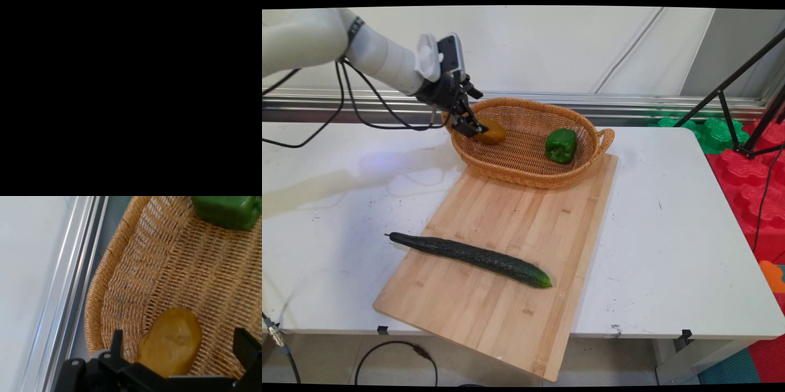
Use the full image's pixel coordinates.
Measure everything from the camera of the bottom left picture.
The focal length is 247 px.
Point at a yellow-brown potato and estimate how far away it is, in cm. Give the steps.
Location: (174, 337)
Edges: (150, 329), (196, 354)
Apparent size = √((196 − 150)² + (354 − 329)²) = 52 px
Physical size ≈ 5.5 cm
Distance from the camera = focal length × physical size ÷ apparent size = 247 × 5.5 ÷ 52 = 26.1 cm
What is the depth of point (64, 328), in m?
0.439
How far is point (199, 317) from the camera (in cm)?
29.7
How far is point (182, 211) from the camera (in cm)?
34.6
